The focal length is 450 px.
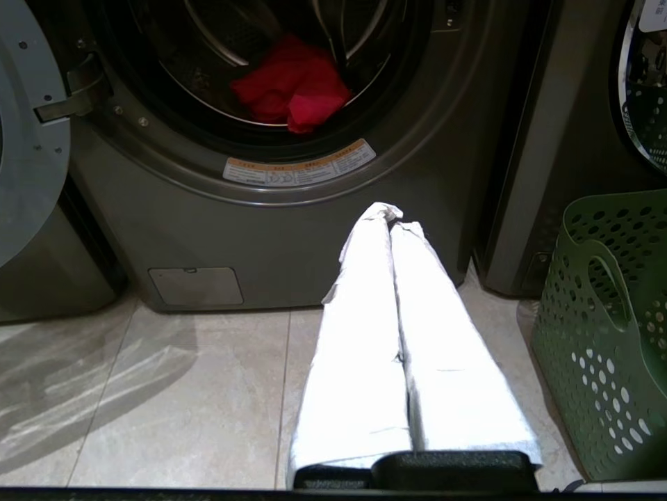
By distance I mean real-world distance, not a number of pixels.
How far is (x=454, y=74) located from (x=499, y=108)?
0.090 m

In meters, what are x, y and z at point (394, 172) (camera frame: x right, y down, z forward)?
(0.094, -0.121, 0.702)

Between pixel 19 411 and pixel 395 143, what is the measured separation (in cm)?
79.4

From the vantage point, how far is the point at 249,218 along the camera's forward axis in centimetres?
74.6

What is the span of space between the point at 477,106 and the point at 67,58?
1.767ft

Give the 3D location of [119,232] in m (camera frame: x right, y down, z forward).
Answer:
(-0.357, -0.030, 0.768)

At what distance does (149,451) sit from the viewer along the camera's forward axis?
0.747 metres

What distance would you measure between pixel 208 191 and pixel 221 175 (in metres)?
0.032

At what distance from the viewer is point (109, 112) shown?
0.638 m

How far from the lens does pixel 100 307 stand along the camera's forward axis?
938 millimetres

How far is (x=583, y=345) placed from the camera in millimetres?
614

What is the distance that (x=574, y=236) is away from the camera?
0.720 m

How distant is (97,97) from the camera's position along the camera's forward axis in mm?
598

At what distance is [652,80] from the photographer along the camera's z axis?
1.880 feet

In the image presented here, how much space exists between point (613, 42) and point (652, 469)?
525mm

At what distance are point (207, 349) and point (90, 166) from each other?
0.389m

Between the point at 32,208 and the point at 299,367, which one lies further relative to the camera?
the point at 299,367

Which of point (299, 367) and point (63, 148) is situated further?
point (299, 367)

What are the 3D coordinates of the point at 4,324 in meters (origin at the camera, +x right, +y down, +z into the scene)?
(-0.672, 0.151, 0.941)

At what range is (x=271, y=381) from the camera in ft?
2.707
